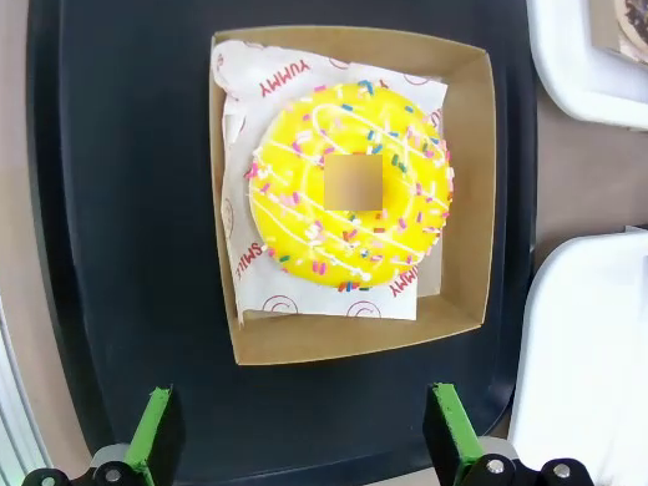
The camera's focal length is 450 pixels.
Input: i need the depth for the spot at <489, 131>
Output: About 0.207 meters.
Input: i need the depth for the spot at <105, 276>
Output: About 0.205 meters.
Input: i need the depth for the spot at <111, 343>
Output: About 0.211 meters.
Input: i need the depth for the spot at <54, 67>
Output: About 0.179 meters.
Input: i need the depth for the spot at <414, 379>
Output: About 0.263 meters.
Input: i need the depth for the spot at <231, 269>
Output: About 0.205 meters.
